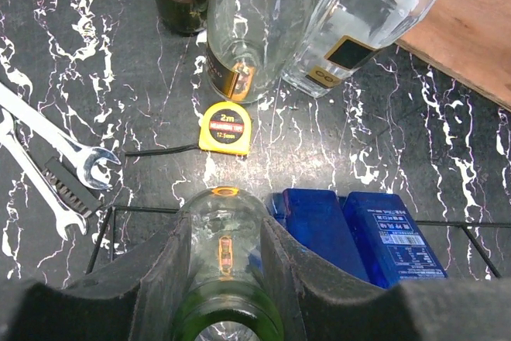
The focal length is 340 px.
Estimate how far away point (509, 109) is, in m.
0.421
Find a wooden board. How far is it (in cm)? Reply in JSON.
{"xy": [479, 36], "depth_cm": 41.2}
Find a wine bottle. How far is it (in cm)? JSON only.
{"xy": [187, 23], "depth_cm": 36.9}
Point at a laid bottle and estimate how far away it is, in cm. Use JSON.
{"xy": [256, 20], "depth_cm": 23.3}
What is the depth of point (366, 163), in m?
0.407
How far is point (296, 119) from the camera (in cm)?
40.2
